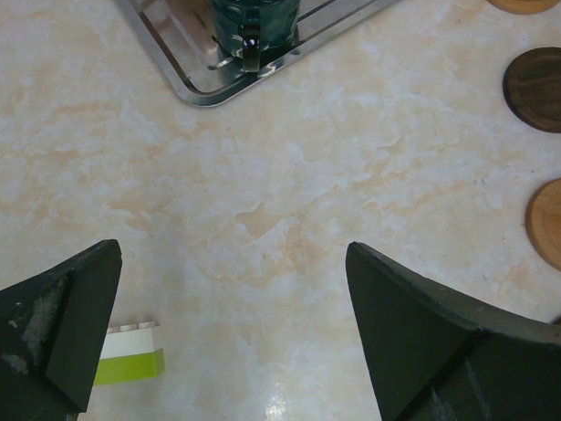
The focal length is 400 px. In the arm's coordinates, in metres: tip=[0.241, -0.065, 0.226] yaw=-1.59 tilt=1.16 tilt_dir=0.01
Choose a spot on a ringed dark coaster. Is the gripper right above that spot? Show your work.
Ringed dark coaster: at (555, 91)
Where the gripper would land: (245, 291)
Gap right in the image ≈ 0.299 m
Gap up in the image ≈ 0.185 m
Image right, in the arm's axes = (cos(yaw), sin(yaw)) = (cos(-1.59), sin(-1.59)) = (-0.019, -1.000)
Image up, in the arm's axes = (-sin(yaw), cos(yaw)) = (1.000, -0.019)
Move = gap right × image right + gap up × image up = 0.299 × (-0.019, -1.000) + 0.185 × (1.000, -0.019) = (0.179, -0.303) m
Target = tip + move = (0.241, -0.065) + (0.179, -0.303) = (0.420, -0.368) m
Length of the move = √(0.179² + (-0.303)²) = 0.352 m
Lined up (within 0.02 m)? 0.352 ≥ 0.02, so no
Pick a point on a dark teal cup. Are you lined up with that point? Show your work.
Dark teal cup: at (254, 5)
Where the gripper would land: (245, 291)
Gap right in the image ≈ 0.012 m
Gap up in the image ≈ 0.224 m
Image right, in the arm's axes = (cos(yaw), sin(yaw)) = (cos(-1.59), sin(-1.59)) = (-0.019, -1.000)
Image up, in the arm's axes = (-sin(yaw), cos(yaw)) = (1.000, -0.019)
Move = gap right × image right + gap up × image up = 0.012 × (-0.019, -1.000) + 0.224 × (1.000, -0.019) = (0.224, -0.016) m
Target = tip + move = (0.241, -0.065) + (0.224, -0.016) = (0.465, -0.081) m
Length of the move = √(0.224² + (-0.016)²) = 0.225 m
Lined up (within 0.02 m)? 0.225 ≥ 0.02, so no
